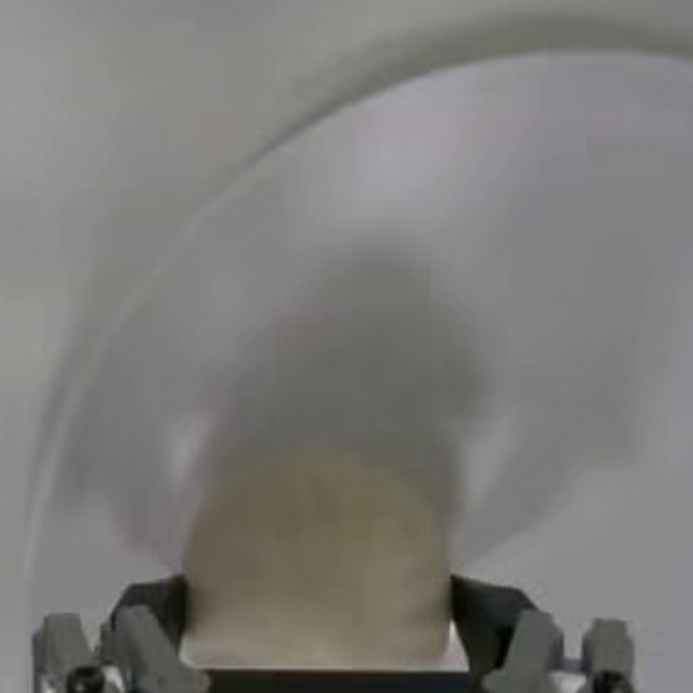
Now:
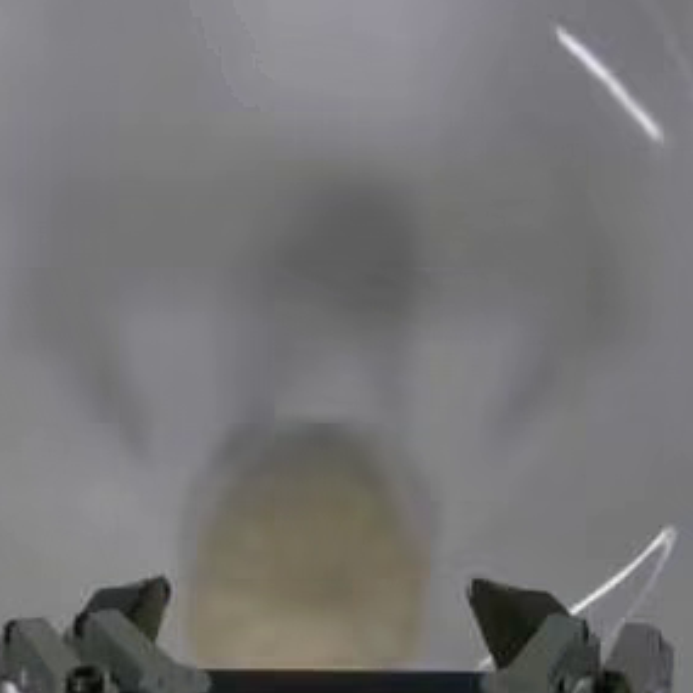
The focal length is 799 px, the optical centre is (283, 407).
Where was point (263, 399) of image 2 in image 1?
out of view
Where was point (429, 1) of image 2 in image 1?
out of view
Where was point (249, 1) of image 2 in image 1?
[528, 261]
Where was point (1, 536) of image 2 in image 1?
out of view
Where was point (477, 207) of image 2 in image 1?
out of view
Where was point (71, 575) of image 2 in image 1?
out of view
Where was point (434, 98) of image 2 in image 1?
out of view
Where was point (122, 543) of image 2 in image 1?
out of view
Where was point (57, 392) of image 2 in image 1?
out of view
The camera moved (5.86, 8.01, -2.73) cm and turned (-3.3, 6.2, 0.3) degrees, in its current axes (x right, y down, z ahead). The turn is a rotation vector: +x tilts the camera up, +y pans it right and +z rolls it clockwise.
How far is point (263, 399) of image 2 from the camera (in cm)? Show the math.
Match in image 1: out of view, so can't triangulate
Depth ≈ 28.6 cm
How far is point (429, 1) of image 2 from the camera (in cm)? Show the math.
Match in image 1: out of view, so can't triangulate
Depth ≈ 27.3 cm
